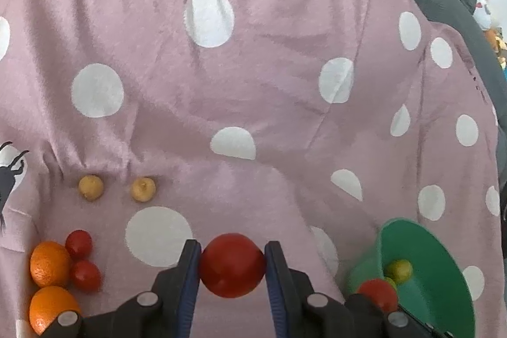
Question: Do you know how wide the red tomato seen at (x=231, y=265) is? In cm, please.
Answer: 2.8cm.

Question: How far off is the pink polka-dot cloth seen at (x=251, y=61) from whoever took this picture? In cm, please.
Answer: 31.1cm.

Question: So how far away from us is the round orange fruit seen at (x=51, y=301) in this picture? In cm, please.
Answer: 14.3cm.

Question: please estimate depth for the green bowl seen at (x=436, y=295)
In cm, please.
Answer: 28.5cm.

